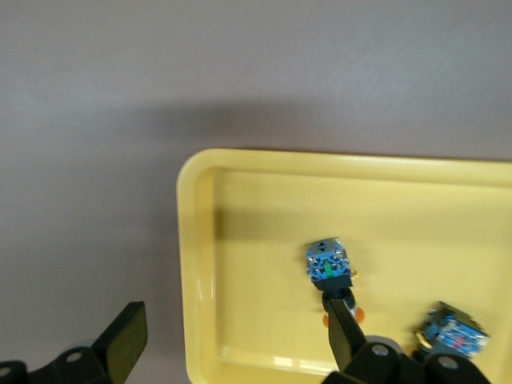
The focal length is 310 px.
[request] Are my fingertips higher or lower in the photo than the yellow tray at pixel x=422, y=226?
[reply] lower
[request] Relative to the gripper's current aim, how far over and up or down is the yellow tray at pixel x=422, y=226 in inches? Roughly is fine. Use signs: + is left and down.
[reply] (-6, -1)
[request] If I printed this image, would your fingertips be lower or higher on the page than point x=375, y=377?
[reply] higher
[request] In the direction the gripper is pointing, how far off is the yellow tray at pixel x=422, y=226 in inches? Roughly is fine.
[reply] 4
